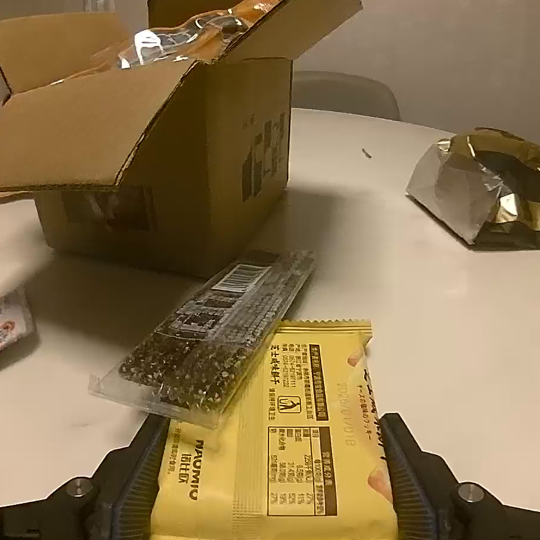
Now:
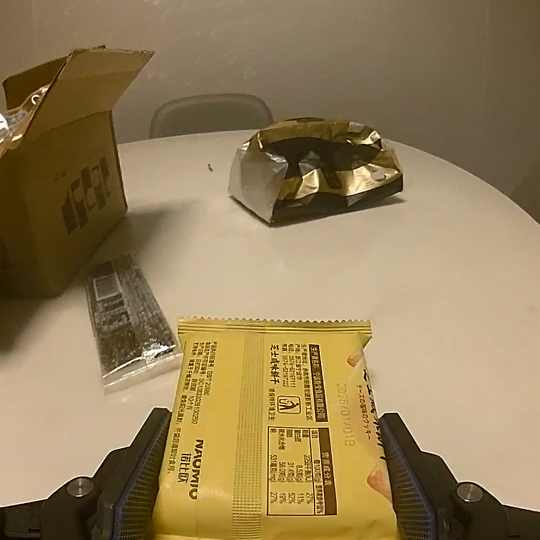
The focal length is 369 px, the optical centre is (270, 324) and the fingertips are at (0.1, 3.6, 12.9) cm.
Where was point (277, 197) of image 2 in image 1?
[486, 218]
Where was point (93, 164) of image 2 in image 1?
[275, 119]
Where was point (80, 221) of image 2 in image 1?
[255, 187]
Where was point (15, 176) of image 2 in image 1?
[201, 107]
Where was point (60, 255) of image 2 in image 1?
[231, 227]
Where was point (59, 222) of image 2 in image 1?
[238, 183]
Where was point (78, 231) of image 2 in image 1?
[251, 200]
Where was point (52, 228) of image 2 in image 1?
[230, 189]
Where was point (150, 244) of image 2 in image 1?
[329, 236]
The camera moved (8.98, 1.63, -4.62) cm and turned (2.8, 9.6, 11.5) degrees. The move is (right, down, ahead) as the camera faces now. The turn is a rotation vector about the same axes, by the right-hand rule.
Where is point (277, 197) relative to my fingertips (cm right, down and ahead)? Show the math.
Match in image 1: (486, 218)
Lens distortion: too large to triangulate
Estimated depth ≈ 29.1 cm
Right of the camera ≈ 0.6 cm
Down from the camera ≈ -10.4 cm
From the fingertips = (right, down, depth) − fingertips = (0.6, -10.4, 29.1) − (0.1, 3.6, 12.9) = (0.5, -14.0, 16.2) cm
Between the fingers? no
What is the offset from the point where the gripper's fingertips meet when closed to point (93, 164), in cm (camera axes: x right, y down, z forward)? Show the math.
Match in image 1: (275, 119)
Lens distortion: too large to triangulate
Estimated depth ≈ 26.5 cm
Right of the camera ≈ -15.0 cm
Down from the camera ≈ -13.5 cm
From the fingertips = (right, down, depth) − fingertips = (-15.0, -13.5, 26.5) − (0.1, 3.6, 12.9) = (-15.1, -17.1, 13.6) cm
Between the fingers? no
